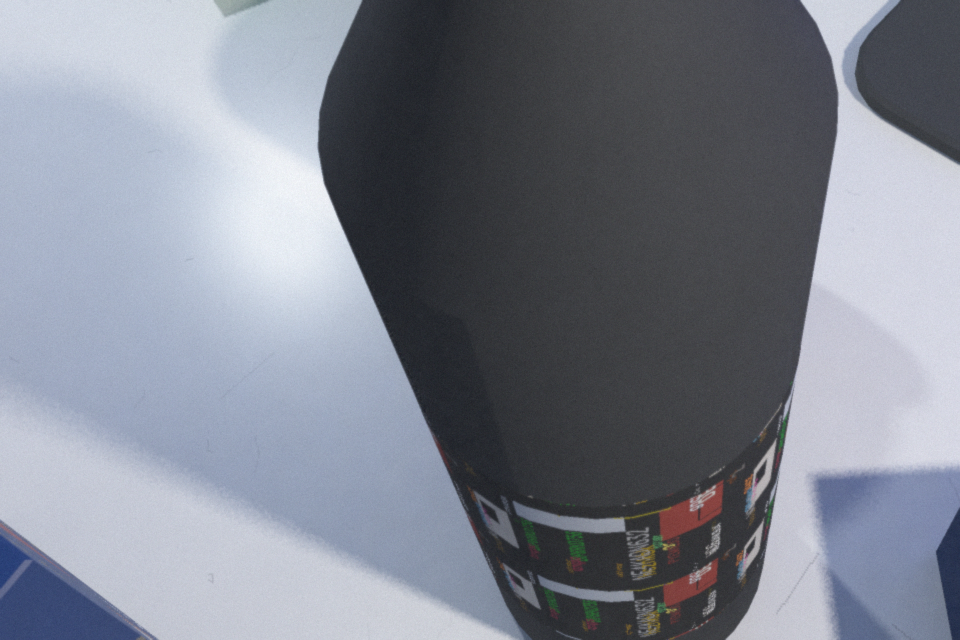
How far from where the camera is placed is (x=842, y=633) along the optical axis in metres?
0.400

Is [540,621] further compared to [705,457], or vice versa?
[540,621]

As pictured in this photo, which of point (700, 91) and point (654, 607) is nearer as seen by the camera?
point (700, 91)

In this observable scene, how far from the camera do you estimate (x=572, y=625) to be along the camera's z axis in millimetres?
358

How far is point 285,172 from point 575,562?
0.259m

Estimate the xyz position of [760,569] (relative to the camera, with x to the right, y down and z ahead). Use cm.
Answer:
(8.4, 7.5, 39.0)

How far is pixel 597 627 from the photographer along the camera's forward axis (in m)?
0.353

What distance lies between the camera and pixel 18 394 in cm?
48.2

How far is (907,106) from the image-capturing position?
0.475 meters

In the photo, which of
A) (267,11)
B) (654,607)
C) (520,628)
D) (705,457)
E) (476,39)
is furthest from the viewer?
(267,11)

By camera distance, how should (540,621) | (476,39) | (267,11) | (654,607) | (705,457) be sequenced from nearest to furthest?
1. (476,39)
2. (705,457)
3. (654,607)
4. (540,621)
5. (267,11)

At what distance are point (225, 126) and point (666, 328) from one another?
0.360m

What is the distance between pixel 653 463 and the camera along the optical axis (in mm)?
250

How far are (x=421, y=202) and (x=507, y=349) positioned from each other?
0.029 metres

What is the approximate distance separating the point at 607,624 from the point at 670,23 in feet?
0.690

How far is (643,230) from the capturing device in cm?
19.1

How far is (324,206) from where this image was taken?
1.649 ft

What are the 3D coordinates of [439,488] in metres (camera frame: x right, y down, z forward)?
(-0.014, 0.057, 0.441)

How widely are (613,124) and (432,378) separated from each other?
75 millimetres

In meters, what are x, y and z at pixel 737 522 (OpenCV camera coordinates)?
(0.061, 0.048, 0.308)

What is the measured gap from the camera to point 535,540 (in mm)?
298

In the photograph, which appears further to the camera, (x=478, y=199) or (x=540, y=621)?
(x=540, y=621)
